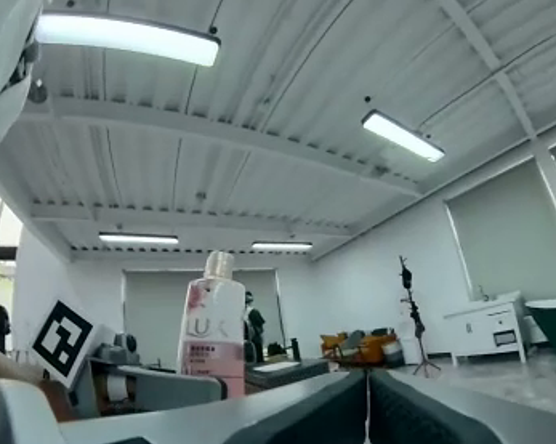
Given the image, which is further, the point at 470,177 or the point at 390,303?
the point at 390,303

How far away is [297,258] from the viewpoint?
23.279 ft

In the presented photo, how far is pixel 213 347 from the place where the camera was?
0.776ft

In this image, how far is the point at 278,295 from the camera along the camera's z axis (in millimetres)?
6119

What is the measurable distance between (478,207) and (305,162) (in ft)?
9.078

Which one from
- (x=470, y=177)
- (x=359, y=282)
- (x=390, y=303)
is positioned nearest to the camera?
(x=470, y=177)

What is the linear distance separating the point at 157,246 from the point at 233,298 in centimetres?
565.6

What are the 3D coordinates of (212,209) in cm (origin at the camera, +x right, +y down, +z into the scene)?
(-105.7, -21.0, 409.4)

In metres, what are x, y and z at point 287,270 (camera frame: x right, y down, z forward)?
(0.240, 1.356, 6.914)

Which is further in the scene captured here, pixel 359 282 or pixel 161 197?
pixel 359 282

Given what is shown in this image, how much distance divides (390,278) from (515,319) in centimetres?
259.0

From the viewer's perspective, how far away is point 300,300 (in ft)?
22.154

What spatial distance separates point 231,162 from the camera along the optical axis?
3.075 meters

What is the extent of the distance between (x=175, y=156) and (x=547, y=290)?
5.008 m

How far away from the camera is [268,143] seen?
8.510ft

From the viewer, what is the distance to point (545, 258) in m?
1.861

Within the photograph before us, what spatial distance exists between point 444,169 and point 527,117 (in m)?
1.511

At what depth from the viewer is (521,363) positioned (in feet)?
5.069

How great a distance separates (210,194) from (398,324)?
13.024 ft

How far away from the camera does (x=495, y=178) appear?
8.699 ft

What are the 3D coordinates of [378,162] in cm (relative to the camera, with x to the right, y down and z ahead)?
(133.7, -85.2, 310.8)

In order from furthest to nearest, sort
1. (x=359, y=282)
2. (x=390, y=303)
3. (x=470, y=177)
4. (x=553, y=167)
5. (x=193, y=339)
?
1. (x=359, y=282)
2. (x=390, y=303)
3. (x=470, y=177)
4. (x=553, y=167)
5. (x=193, y=339)

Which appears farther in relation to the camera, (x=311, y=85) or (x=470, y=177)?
(x=470, y=177)
